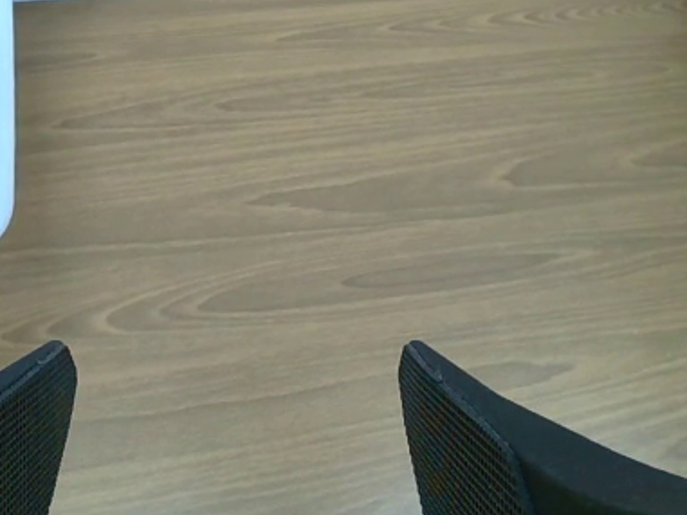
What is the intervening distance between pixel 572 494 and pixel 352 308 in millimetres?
383

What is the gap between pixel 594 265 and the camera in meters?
0.507

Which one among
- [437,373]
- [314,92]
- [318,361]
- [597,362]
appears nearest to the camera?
[437,373]

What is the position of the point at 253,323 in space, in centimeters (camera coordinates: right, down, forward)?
(-5.7, 4.1, 43.8)

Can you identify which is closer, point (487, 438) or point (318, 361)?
point (487, 438)

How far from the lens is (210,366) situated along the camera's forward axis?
41.7cm

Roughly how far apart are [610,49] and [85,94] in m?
0.445

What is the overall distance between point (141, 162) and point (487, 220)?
249 mm

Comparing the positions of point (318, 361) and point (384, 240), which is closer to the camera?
point (318, 361)

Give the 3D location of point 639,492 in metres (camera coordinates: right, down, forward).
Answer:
(0.030, 0.024, 0.074)

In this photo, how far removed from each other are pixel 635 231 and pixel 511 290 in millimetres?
116

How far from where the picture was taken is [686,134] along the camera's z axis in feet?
1.955

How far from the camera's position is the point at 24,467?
114mm

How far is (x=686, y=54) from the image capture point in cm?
65.2

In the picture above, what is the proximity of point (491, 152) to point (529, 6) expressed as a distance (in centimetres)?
18.8

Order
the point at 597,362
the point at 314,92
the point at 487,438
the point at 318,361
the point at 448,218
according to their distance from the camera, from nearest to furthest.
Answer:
the point at 487,438, the point at 318,361, the point at 597,362, the point at 448,218, the point at 314,92

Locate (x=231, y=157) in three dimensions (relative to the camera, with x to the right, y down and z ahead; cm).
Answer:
(-8.2, -7.2, 50.8)

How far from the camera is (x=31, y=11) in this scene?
21.95 inches

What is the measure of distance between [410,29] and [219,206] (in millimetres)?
251

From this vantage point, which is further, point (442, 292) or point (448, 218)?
point (448, 218)

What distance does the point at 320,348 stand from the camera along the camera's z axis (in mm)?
437

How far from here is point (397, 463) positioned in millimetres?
406

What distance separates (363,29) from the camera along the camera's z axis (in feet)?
1.987
